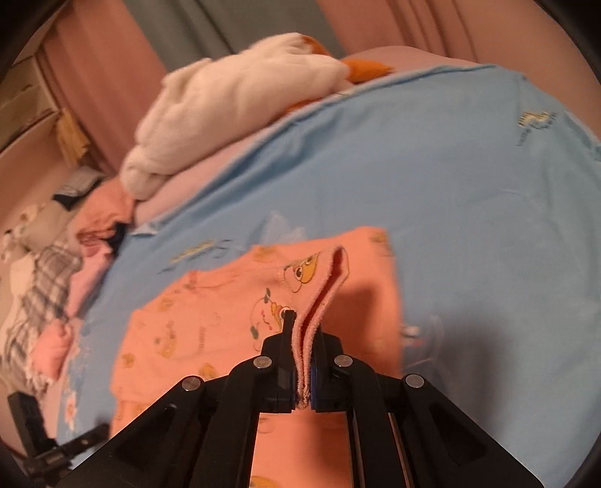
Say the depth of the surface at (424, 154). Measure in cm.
It's roughly 24.5 cm from the lens.
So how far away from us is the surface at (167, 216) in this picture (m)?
That's 0.441 m.
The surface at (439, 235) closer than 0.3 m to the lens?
Yep.
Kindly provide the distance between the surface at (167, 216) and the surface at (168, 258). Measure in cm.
Around 11.3 cm, point to point.
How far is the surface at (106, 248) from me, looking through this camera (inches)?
21.1 in.
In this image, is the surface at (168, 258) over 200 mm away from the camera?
Yep.
